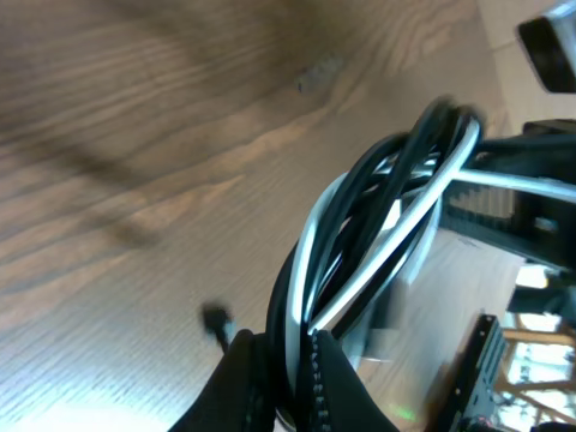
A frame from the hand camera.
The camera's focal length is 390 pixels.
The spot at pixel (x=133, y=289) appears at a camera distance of 24.0 centimetres.
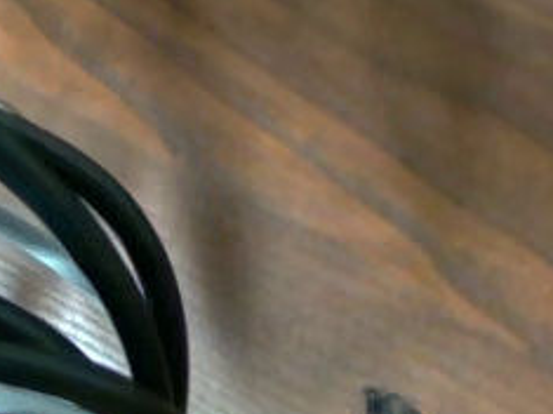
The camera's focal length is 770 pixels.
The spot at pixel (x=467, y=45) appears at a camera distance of 21.6 centimetres.
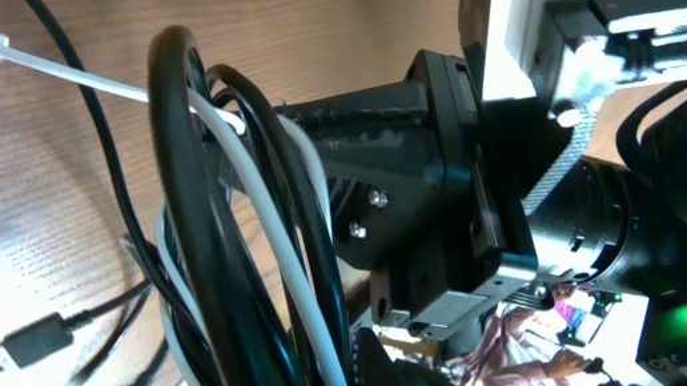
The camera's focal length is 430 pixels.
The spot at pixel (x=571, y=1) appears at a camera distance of 10.1 centimetres.
